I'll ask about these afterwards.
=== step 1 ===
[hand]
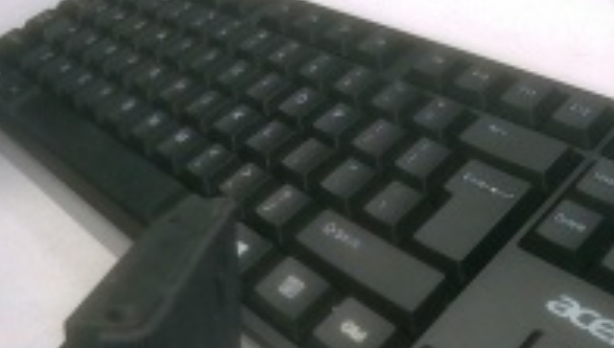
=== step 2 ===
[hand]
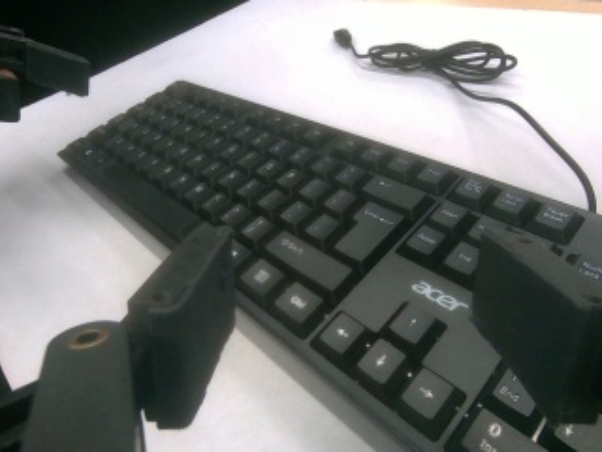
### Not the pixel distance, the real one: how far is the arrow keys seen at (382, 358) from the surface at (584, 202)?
Roughly 14.1 centimetres.

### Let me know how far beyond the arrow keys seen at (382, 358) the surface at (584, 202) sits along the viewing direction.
Roughly 5.5 centimetres.

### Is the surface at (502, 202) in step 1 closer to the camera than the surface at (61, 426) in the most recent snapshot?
No.

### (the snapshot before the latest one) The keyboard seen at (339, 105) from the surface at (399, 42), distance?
Roughly 4.0 centimetres.

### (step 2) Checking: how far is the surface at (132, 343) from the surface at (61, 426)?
Roughly 1.9 centimetres.

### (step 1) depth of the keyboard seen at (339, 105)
Roughly 23.7 centimetres.

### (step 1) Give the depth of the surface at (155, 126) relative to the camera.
Roughly 25.8 centimetres.

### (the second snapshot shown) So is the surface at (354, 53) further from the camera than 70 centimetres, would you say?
No.

